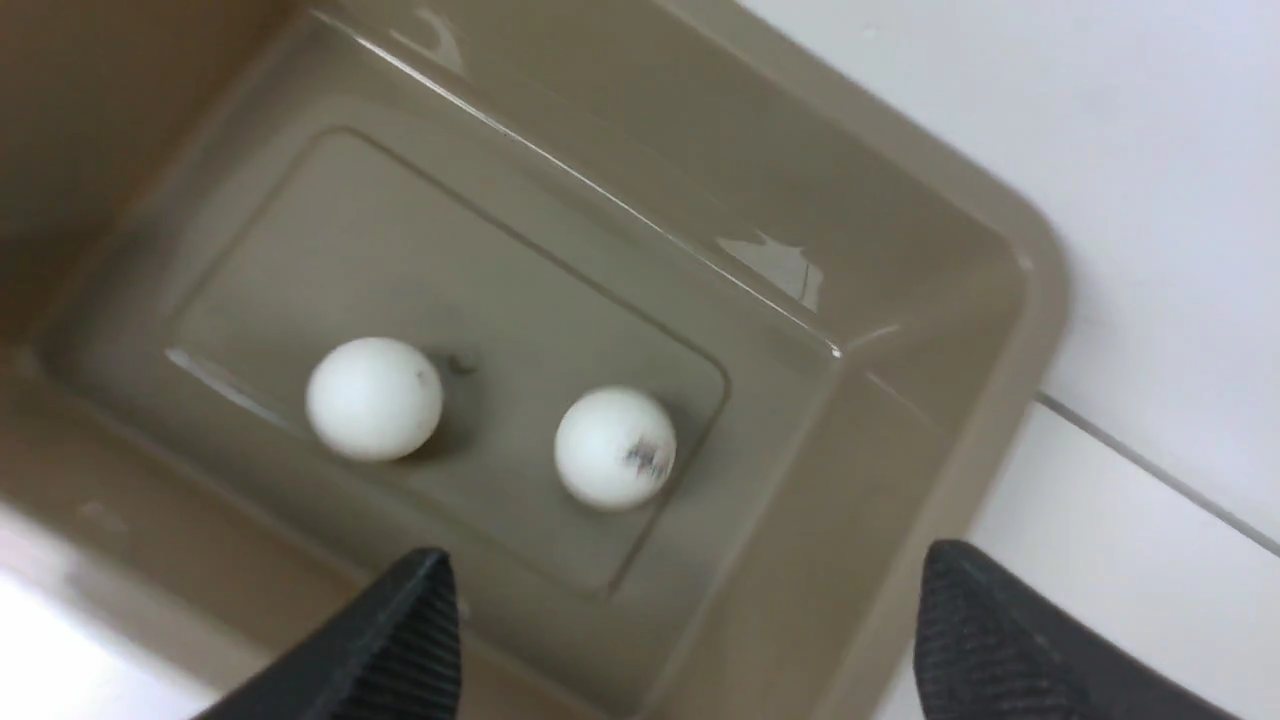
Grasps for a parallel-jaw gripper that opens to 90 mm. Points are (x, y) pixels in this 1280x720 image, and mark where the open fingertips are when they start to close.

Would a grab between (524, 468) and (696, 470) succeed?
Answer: Yes

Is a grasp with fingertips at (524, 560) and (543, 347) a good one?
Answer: No

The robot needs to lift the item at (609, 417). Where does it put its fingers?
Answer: [[499, 440], [719, 460]]

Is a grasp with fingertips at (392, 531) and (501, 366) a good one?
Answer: No

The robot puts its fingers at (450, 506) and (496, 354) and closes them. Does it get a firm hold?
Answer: No

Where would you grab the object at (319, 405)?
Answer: [[298, 458], [458, 353]]

